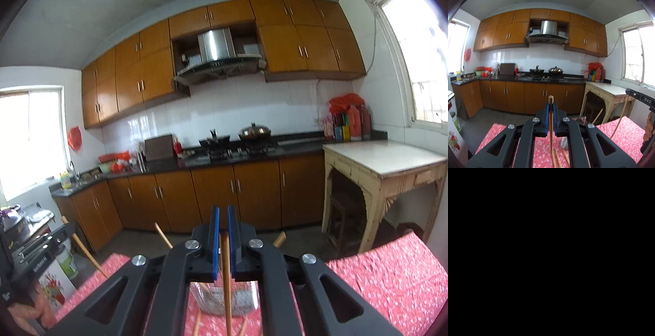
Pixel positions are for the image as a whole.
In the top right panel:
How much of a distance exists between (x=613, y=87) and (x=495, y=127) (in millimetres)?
1629

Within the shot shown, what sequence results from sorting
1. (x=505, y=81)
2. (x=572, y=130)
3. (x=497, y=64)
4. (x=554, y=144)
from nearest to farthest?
(x=572, y=130) < (x=554, y=144) < (x=505, y=81) < (x=497, y=64)

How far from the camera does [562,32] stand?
1743 millimetres

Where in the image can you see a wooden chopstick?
[551, 129]

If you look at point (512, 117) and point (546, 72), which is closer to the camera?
point (512, 117)

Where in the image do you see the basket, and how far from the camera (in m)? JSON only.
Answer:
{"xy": [564, 143], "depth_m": 0.312}

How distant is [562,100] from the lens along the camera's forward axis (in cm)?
150.9

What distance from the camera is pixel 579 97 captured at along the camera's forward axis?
1536 millimetres

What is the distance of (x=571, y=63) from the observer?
76.50 inches

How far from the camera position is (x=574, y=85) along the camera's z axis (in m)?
1.462

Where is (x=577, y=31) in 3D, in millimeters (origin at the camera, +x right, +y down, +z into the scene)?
(583, -1171, 1423)

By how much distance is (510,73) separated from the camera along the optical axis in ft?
5.712

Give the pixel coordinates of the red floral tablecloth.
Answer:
(626,134)

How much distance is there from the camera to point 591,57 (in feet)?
6.430

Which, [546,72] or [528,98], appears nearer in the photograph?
[528,98]

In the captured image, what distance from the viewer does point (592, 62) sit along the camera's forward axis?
199.2 cm

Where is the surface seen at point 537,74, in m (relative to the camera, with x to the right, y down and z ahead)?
(-0.273, -0.200, 1.569)

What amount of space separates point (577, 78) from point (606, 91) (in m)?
1.211

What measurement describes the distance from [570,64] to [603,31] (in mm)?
1371

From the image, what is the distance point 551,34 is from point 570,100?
52.32 inches
